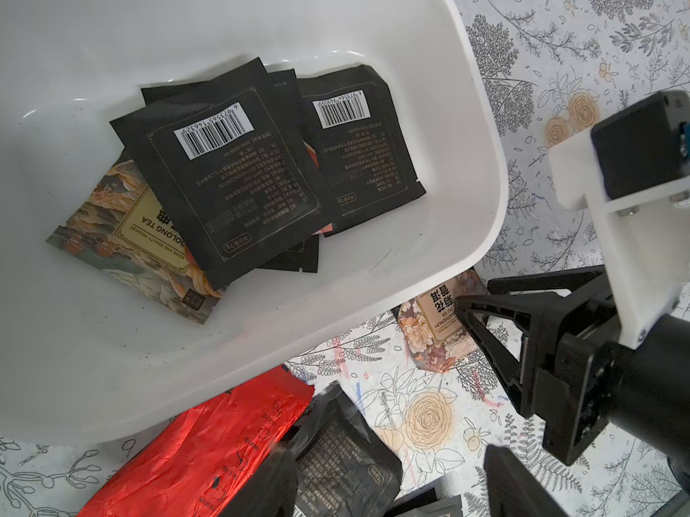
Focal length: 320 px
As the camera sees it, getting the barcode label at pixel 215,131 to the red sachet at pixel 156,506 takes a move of 0.018 meters left, 0.170 meters down and 0.018 meters back.
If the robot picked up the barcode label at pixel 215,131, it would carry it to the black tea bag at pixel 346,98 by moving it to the right in the frame.
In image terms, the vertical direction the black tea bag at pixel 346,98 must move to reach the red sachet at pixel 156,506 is down.
